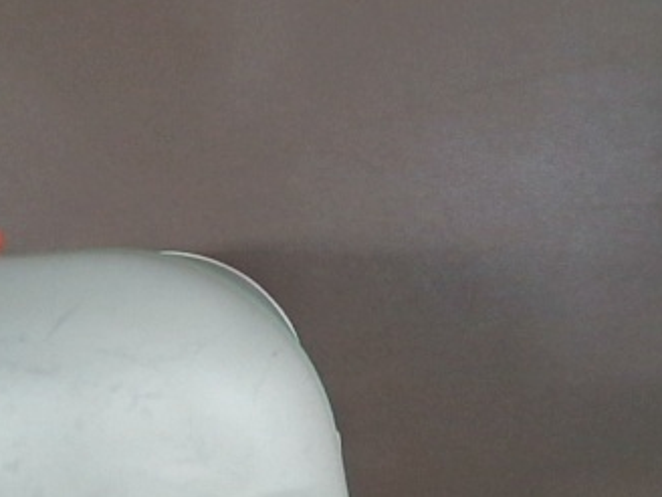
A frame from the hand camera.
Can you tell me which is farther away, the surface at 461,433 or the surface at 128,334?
The surface at 461,433
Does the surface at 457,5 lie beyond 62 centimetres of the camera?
Nope
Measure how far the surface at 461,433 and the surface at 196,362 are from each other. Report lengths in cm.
Around 21.2 centimetres
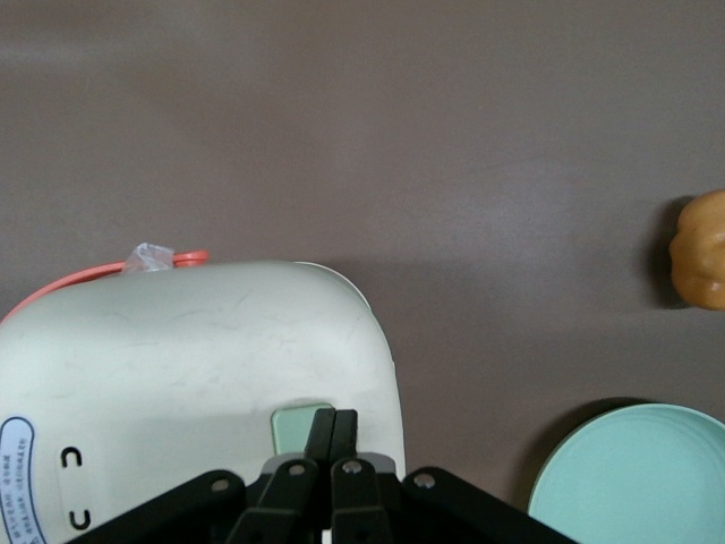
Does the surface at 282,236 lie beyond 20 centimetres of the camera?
Yep
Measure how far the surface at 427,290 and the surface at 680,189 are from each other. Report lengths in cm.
Around 22.5 centimetres
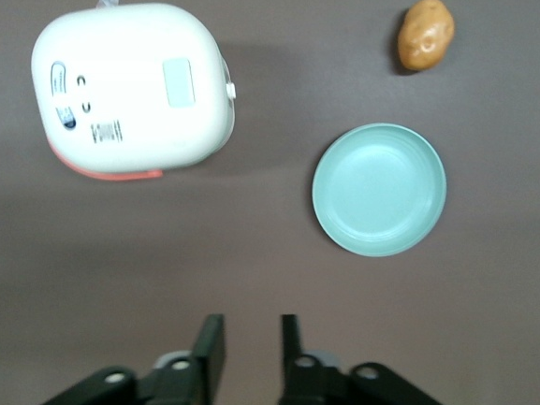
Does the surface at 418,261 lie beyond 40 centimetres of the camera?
Yep
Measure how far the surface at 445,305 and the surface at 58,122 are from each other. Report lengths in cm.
Around 60.0 centimetres
